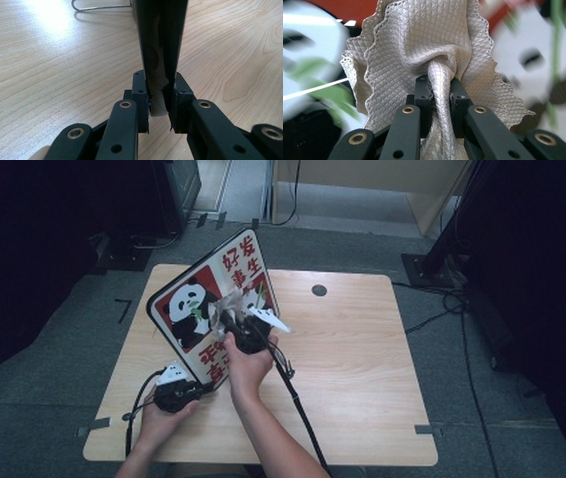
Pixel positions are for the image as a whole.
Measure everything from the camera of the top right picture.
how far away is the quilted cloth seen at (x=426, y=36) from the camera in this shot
around 9.0 cm
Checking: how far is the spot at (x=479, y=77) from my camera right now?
around 11.2 cm
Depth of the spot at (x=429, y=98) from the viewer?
around 7.8 cm
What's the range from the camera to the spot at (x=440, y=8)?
around 8.6 cm
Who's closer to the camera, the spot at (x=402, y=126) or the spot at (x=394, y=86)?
the spot at (x=402, y=126)
